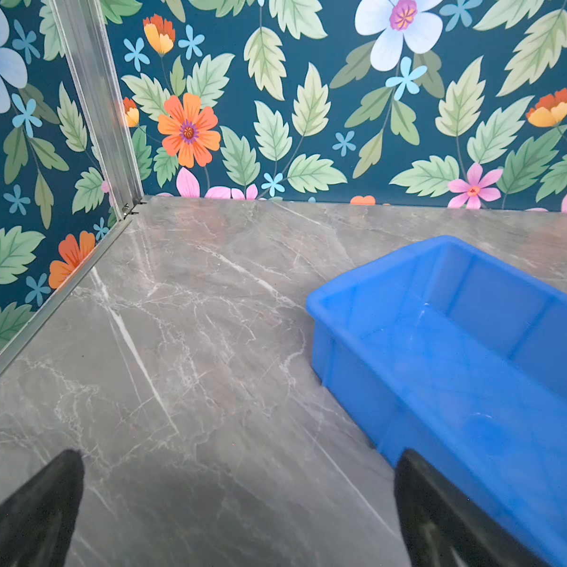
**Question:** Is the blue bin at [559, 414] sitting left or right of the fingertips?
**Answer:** right

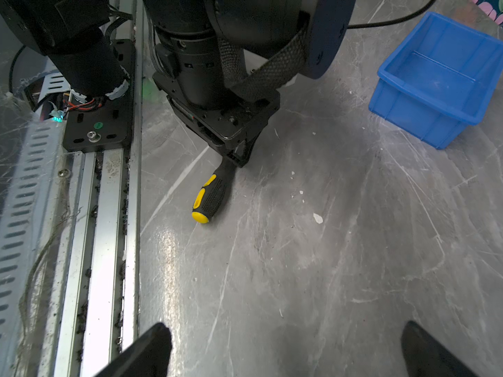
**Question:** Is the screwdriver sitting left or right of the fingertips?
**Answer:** left

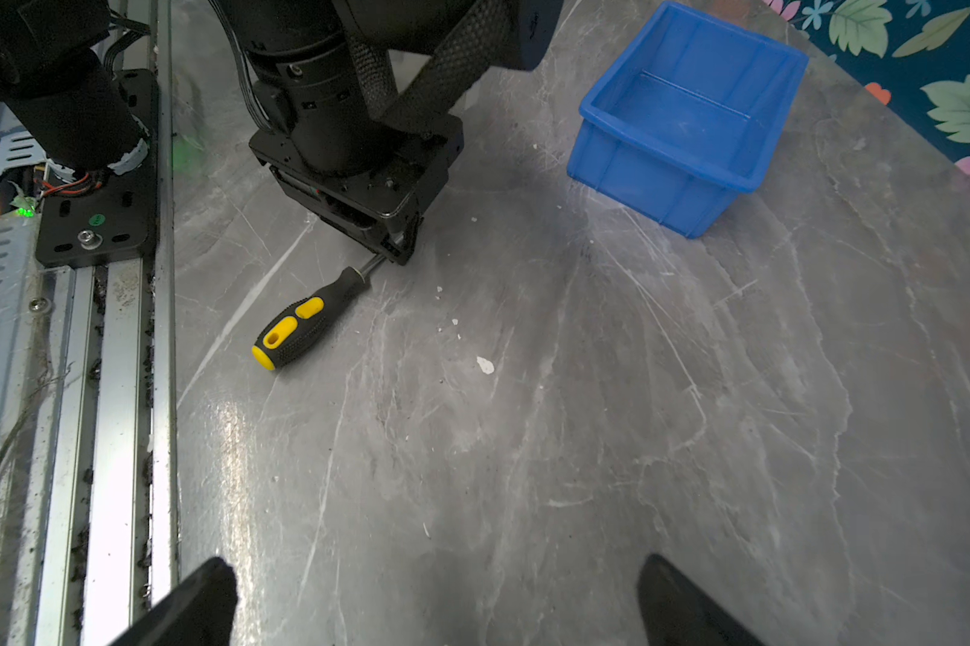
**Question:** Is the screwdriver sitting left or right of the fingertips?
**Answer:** left

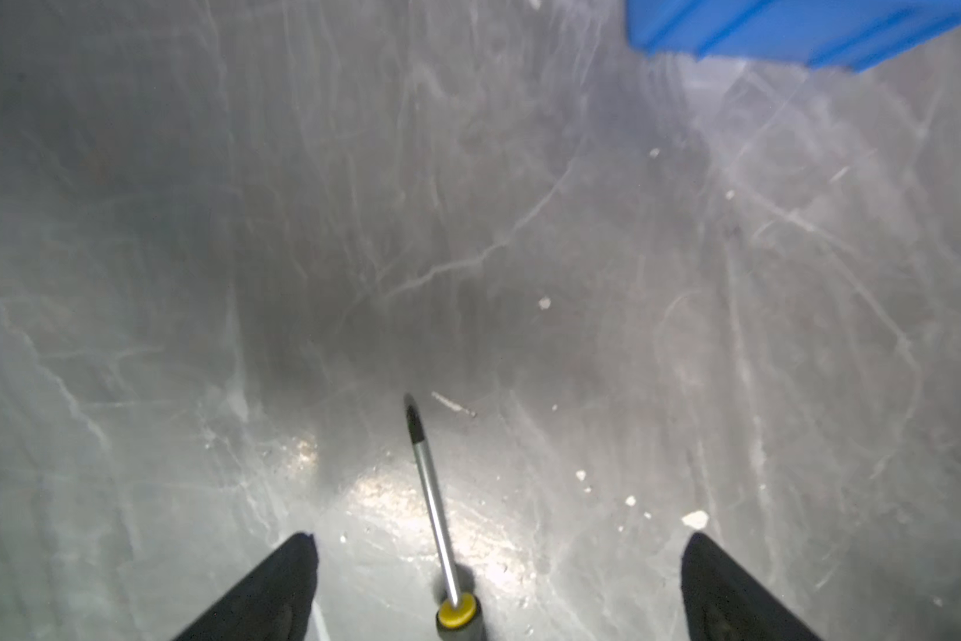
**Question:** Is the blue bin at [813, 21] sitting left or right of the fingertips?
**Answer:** right

